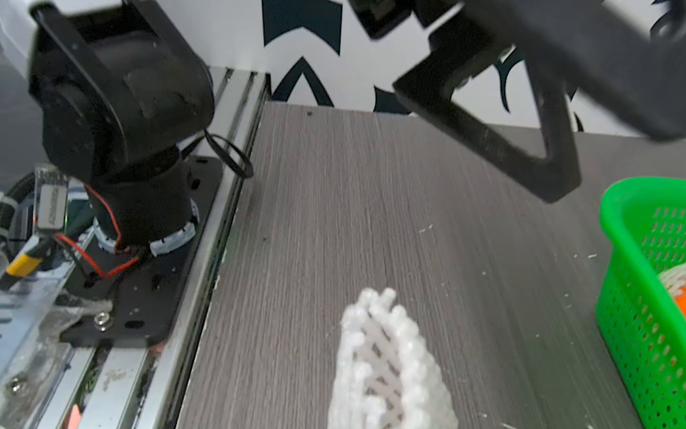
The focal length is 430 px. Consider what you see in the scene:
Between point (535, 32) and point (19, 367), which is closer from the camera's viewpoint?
point (535, 32)

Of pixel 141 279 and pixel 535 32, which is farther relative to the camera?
pixel 141 279

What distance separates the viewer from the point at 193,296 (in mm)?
325

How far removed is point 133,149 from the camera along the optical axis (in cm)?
26.9

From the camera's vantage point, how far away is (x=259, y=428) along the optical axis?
254mm

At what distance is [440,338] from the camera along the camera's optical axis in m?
0.303

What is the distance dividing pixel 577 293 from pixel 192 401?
11.92 inches

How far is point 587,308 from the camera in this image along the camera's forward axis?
32.7 centimetres

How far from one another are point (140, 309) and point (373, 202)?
0.703 feet

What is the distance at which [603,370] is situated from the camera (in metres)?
0.282

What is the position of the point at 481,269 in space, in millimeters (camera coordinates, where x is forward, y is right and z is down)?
(358, 122, 45)

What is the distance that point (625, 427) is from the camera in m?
0.250

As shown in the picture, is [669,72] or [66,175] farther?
[66,175]

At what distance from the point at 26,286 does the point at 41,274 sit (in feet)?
0.036

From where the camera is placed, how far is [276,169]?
0.459m

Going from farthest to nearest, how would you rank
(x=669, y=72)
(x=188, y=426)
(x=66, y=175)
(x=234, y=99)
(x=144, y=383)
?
1. (x=234, y=99)
2. (x=66, y=175)
3. (x=144, y=383)
4. (x=188, y=426)
5. (x=669, y=72)

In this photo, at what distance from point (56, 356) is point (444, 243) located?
0.284m

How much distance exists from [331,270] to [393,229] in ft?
0.251

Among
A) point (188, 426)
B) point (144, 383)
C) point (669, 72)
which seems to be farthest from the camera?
point (144, 383)

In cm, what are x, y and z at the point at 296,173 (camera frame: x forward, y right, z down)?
(45.5, -4.3, -3.7)

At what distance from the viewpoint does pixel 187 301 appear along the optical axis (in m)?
0.323

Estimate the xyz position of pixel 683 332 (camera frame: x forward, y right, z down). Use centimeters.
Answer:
(18.9, 17.4, 5.6)

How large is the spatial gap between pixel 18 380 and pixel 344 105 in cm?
48.4
